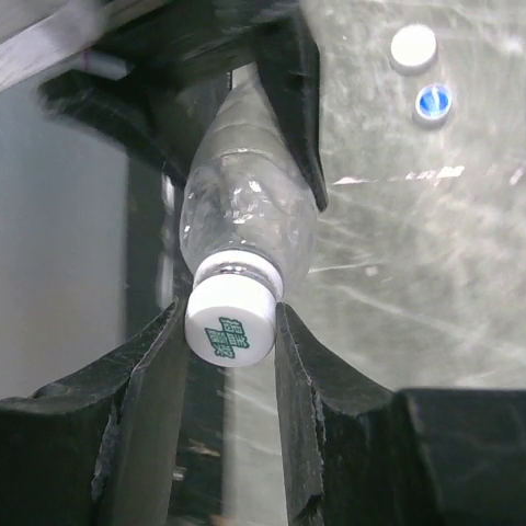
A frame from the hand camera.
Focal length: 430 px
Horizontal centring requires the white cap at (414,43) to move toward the left.
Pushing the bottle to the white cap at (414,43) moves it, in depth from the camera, farther
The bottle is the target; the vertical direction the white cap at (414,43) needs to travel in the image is down.
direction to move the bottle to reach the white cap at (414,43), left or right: right
